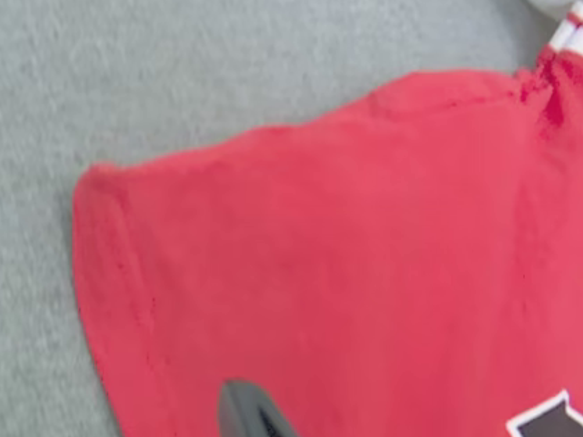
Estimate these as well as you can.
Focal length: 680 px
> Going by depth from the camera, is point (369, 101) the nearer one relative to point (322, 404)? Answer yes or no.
No.
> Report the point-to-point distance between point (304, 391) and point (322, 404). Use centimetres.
0.6
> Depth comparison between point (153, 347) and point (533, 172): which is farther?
point (533, 172)
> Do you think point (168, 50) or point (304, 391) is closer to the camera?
point (304, 391)
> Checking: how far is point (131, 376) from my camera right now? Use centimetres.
15.2
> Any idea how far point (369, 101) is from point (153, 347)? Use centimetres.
11.8
